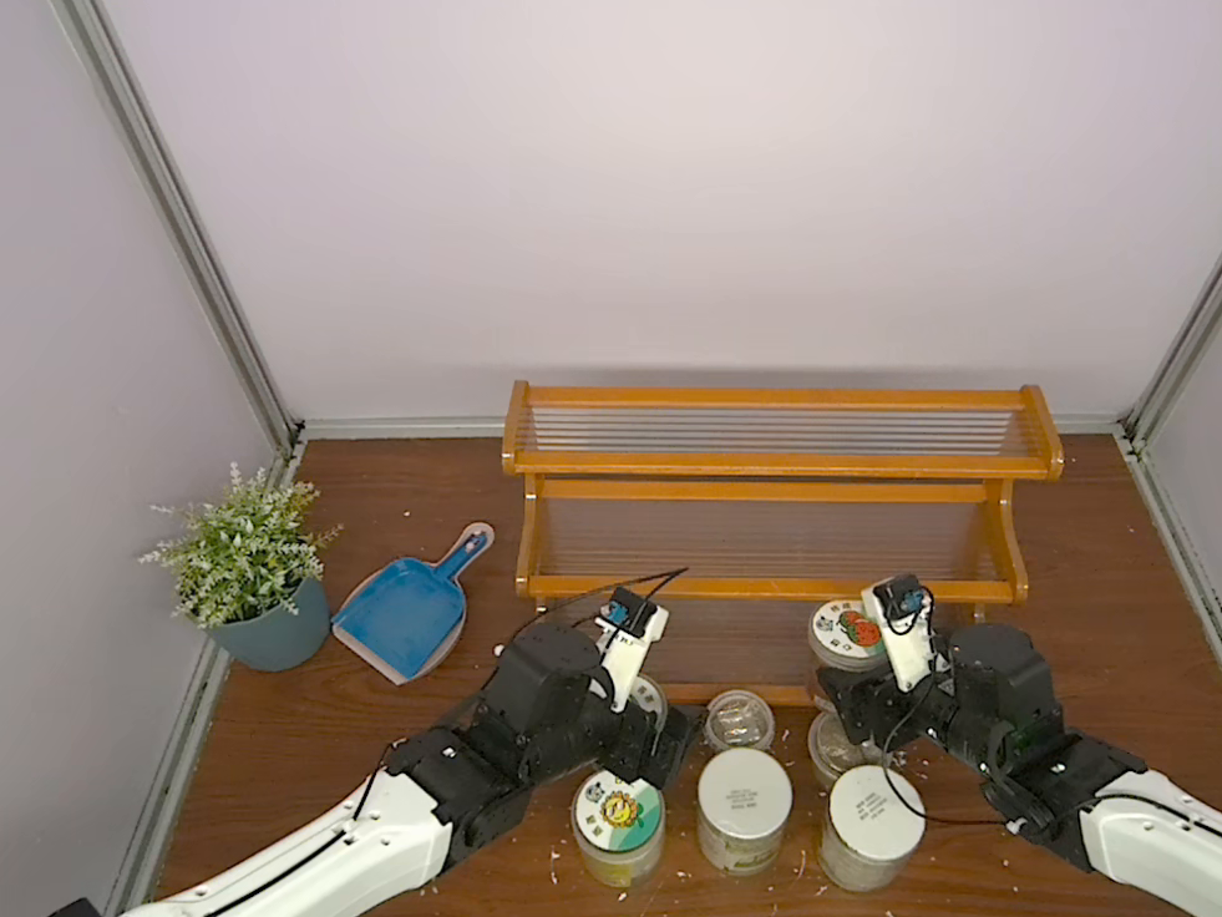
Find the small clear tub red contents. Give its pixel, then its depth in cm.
(735, 718), 89.4 cm
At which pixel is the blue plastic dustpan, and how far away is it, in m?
(404, 616), 1.048 m
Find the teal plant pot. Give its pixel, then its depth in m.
(287, 638), 0.915 m
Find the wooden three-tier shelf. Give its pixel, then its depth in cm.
(721, 501), 97.4 cm
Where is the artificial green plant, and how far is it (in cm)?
(243, 552), 89.0 cm
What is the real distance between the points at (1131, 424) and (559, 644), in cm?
97.2
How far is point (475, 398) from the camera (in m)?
0.830
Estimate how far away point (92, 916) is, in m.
0.444
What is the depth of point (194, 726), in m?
1.008
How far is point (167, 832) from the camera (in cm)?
91.5
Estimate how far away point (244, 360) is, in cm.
115.3
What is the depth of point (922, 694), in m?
0.748
